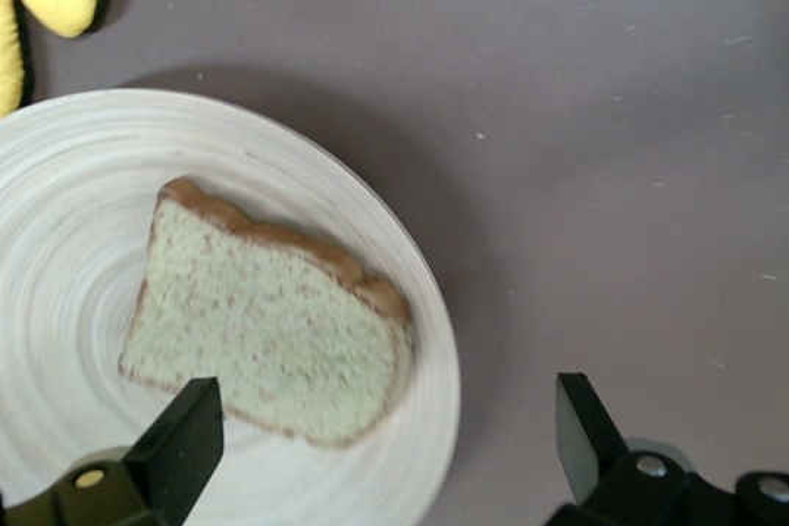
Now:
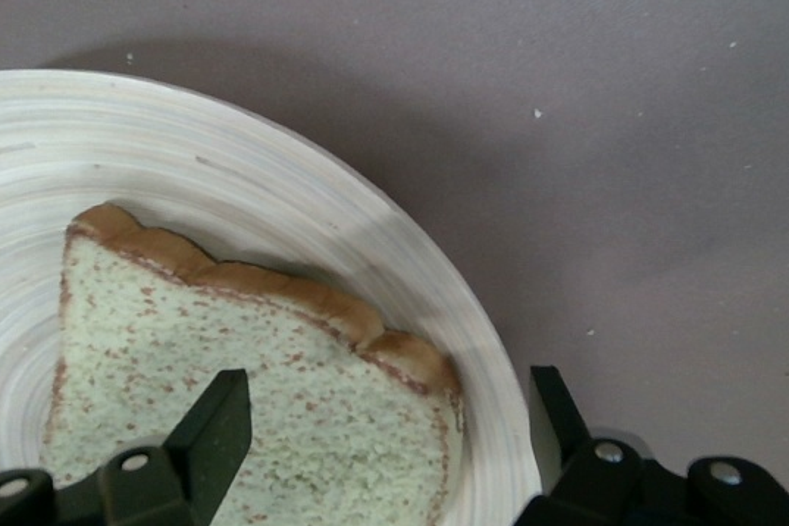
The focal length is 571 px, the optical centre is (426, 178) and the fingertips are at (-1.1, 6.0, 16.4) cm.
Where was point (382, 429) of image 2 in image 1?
[356, 340]
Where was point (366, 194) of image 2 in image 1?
[356, 185]
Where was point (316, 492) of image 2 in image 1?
[310, 382]
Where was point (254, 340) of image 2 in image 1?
[276, 275]
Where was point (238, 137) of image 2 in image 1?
[274, 141]
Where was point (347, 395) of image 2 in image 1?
[335, 316]
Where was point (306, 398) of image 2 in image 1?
[307, 316]
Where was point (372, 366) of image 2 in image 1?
[352, 297]
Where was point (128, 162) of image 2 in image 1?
[199, 151]
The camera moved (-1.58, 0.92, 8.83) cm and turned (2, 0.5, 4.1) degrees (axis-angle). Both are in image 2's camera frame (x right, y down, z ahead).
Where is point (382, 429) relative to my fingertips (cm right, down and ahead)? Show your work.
In image 1: (356, 340)
Lens distortion: small
With the camera's turn undone = (356, 340) rotated by (-2, -0.5, -4.1) degrees = (363, 367)
Parallax in y = 367 - 429 = -62 px
Pixels from centre = 367 - 178 = 189 px
Depth = (focal length * move down - pixels from centre * move ahead) / parallax = (571 * 0.92 - 189 * 8.83) / (-62) = (525.32 - 1668.87) / (-62) = -1143.55 / (-62) = 18.4 cm
Right of the camera = (x - centre x) * depth / focal length = (382 - 426) * 18.4 / 571 = -1.4 cm
Down from the camera = (y - centre y) * depth / focal length = (429 - 178) * 18.4 / 571 = 8.1 cm
From the fingertips = (right, down, depth) - fingertips = (-1.4, 8.1, 18.4) - (-1.1, 6.0, 16.4) = (-0.3, 2.1, 2.0) cm
Is that point where the fingertips would close? no
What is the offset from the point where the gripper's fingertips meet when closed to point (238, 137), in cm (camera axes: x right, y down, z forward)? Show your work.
In image 1: (274, 141)
Lens distortion: small
With the camera's turn undone = (274, 141) rotated by (-2, -0.5, -4.1) degrees = (267, 172)
Parallax in y = 172 - 137 = 35 px
Pixels from centre = 172 - 178 = -6 px
Depth = (focal length * move down - pixels from centre * move ahead) / parallax = (571 * 0.92 - (-6) * 8.83) / 35 = (525.32 - (-52.98)) / 35 = 578.3 / 35 = 16.5 cm
Right of the camera = (x - centre x) * depth / focal length = (238 - 426) * 16.5 / 571 = -5.4 cm
Down from the camera = (y - centre y) * depth / focal length = (137 - 178) * 16.5 / 571 = -1.2 cm
From the fingertips = (right, down, depth) - fingertips = (-5.4, -1.2, 16.5) - (-1.1, 6.0, 16.4) = (-4.3, -7.2, 0.1) cm
Is that point where the fingertips would close? no
